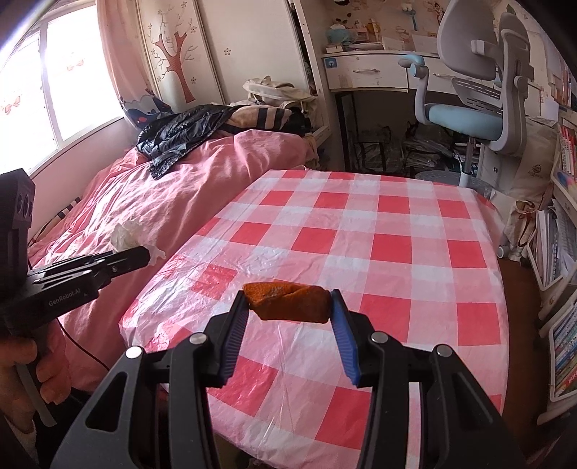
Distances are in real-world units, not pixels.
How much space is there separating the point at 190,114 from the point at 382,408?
119.9 centimetres

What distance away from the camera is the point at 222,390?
0.173 meters

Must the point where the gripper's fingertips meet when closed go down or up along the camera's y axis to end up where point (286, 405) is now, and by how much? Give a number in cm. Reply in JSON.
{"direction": "down", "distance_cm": 10.5}

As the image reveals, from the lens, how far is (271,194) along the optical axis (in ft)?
1.476

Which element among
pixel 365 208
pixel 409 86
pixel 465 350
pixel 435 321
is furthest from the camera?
pixel 409 86

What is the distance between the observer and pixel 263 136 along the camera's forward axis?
0.635 metres

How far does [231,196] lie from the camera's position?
47.8 centimetres

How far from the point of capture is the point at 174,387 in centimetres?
4.9

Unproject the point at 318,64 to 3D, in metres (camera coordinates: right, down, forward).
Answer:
(0.144, -0.850, 0.798)

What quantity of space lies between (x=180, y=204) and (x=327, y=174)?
1.056ft

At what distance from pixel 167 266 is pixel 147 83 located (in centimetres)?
149.0

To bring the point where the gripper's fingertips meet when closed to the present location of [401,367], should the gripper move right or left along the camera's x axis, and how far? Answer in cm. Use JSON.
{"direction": "right", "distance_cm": 3.5}

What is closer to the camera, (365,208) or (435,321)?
(435,321)

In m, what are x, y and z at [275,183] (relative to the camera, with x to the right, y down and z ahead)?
(-0.028, -0.133, 0.485)

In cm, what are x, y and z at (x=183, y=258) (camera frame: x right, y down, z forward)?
(-17.6, 2.7, 34.5)

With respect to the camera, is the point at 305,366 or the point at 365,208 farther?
the point at 365,208

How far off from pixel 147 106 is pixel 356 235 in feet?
5.053

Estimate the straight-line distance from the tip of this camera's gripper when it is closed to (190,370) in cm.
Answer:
7.8

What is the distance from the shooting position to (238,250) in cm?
33.6

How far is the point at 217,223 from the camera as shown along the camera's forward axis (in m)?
0.405

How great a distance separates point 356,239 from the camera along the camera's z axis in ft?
0.990

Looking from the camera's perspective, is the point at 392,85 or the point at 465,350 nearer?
the point at 465,350

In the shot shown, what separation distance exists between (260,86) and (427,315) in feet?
3.469

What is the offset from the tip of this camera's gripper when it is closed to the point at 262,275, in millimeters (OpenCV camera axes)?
(-35, 6, 158)

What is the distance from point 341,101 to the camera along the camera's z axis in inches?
40.99

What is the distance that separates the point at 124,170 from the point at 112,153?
15.06 inches

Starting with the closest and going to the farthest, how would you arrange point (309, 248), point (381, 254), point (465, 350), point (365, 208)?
point (465, 350), point (381, 254), point (309, 248), point (365, 208)
